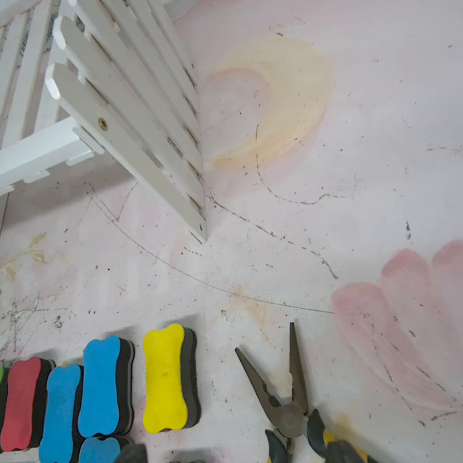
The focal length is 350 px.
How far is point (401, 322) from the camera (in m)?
0.228
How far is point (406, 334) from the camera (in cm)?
22.4
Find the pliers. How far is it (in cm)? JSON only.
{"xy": [286, 415], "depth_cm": 22.3}
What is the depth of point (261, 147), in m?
0.324
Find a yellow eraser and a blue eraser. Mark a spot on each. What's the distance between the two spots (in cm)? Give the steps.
Yellow eraser: at (169, 345), depth ≈ 26.5 cm
Blue eraser: at (104, 417), depth ≈ 26.8 cm
Gap in the image plane ≈ 7.3 cm
Depth gap = 26.8 - 26.5 = 0.3 cm
Straight-line distance = sqrt(gap in the image plane^2 + depth gap^2) = sqrt(7.3^2 + 0.3^2) = 7.3 cm
